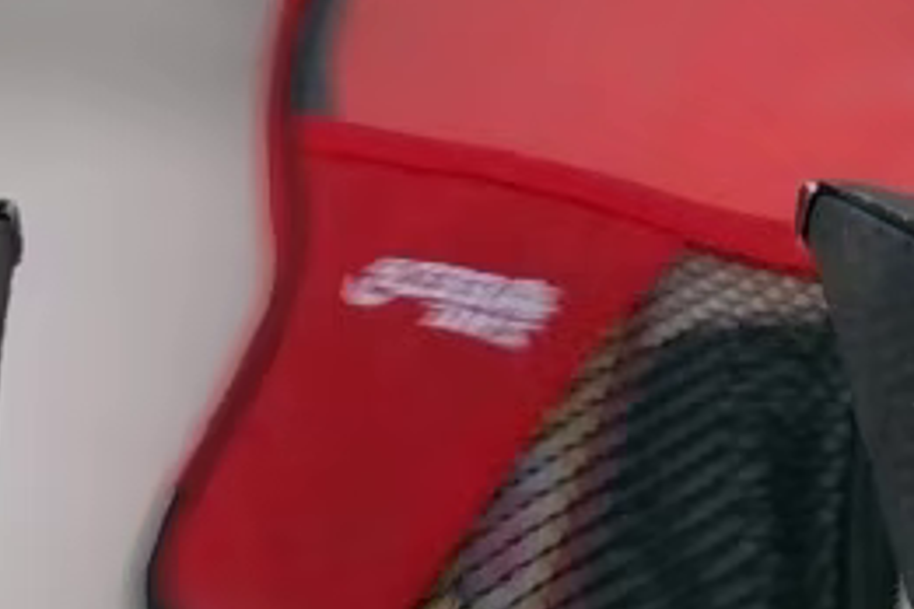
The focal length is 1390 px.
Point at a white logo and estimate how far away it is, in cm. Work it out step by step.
Location: (481, 306)
Edges: (344, 283), (548, 319)
Apparent size = sqrt((548 - 344)^2 + (319 - 283)^2) = 207 px
True size ≈ 3.8 cm
Distance = focal length * true size / apparent size = 1390 * 3.8 / 207 = 25.5 cm
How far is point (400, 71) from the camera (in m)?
0.31
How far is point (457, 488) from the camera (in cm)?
23.2
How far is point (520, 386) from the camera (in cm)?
24.3
